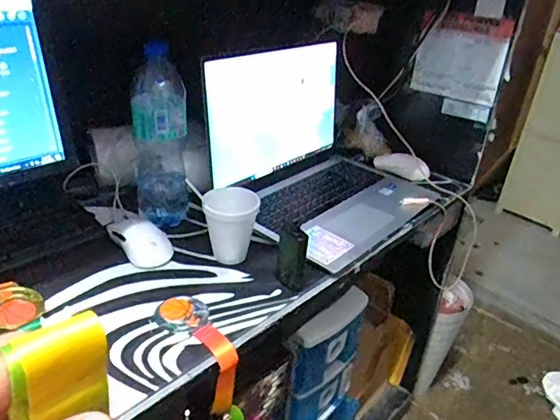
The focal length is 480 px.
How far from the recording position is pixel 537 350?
1499 mm

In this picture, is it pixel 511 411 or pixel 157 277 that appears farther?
pixel 511 411

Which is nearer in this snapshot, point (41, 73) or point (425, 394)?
point (41, 73)

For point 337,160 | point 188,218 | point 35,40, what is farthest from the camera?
point 337,160

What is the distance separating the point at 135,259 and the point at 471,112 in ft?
2.272

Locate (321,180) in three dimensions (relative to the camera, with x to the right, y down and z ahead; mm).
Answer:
(80, -57, 923)

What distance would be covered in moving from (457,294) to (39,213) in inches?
39.73

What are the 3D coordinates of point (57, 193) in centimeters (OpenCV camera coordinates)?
(-31.9, -2.3, 69.3)

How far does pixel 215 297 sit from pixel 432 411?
0.921 meters

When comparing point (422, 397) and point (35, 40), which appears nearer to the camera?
point (35, 40)

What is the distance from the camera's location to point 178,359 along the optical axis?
1.722 ft

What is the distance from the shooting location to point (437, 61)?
0.988 meters

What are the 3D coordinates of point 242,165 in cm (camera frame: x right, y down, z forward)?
(-6.9, -8.1, 88.6)

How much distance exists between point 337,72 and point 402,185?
0.907 ft

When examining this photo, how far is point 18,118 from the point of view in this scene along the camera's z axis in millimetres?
653

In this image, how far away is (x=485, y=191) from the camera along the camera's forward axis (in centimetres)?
254.0

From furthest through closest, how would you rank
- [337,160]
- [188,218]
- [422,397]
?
[422,397] → [337,160] → [188,218]

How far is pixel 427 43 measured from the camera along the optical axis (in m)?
1.003

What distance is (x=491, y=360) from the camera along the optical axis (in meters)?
1.434

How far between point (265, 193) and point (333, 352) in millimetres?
309

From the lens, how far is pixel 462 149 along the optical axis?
1036 mm

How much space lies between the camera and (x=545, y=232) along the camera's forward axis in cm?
211.7

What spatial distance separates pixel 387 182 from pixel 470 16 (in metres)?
0.376
